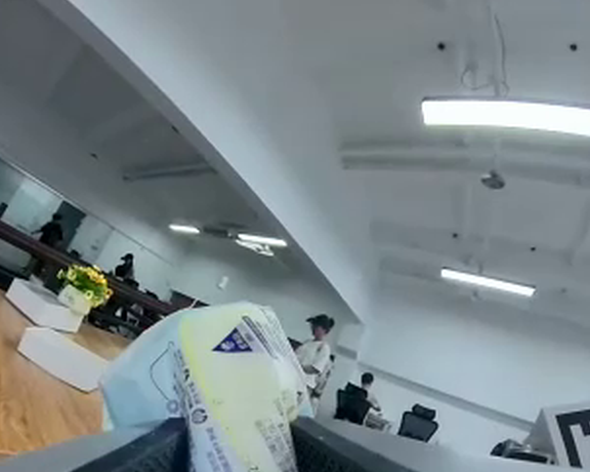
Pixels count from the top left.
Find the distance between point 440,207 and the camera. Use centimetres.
383 cm
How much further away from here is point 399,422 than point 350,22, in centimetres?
184 cm
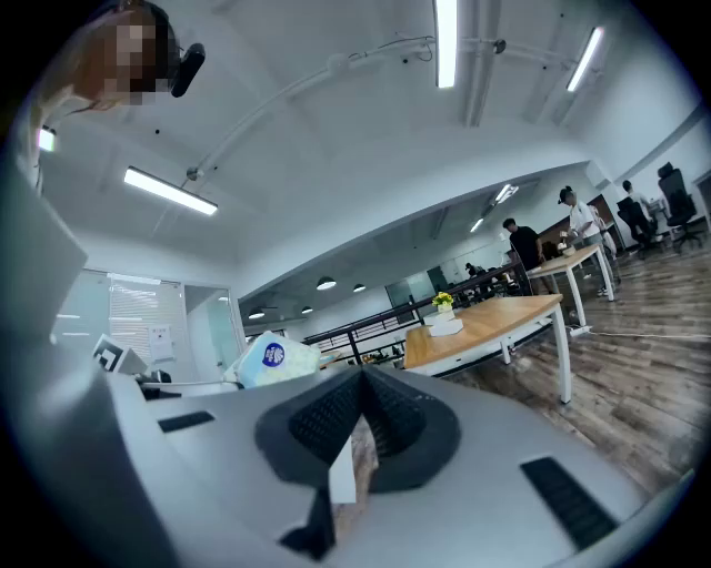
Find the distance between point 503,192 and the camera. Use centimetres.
353 cm
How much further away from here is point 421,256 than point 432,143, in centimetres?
397 cm
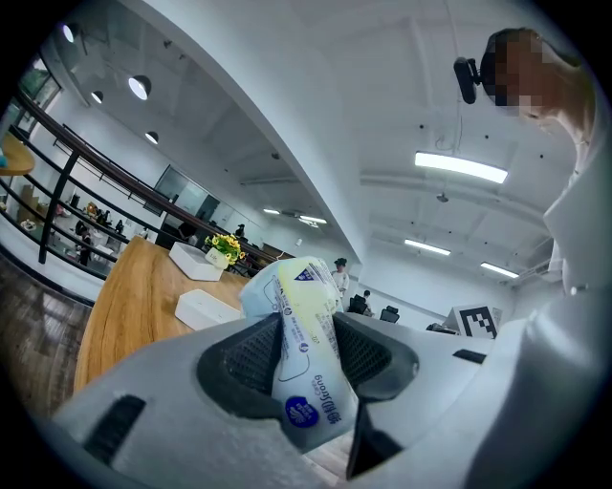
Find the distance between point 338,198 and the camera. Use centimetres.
264 cm
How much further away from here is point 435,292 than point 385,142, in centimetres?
143 cm
